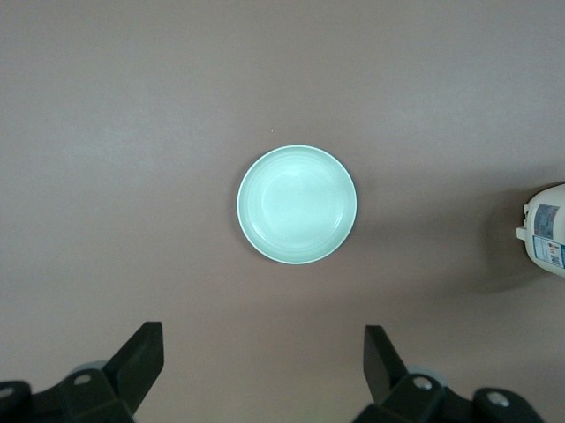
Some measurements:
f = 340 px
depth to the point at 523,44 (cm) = 50
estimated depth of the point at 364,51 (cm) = 50
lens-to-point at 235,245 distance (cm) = 55
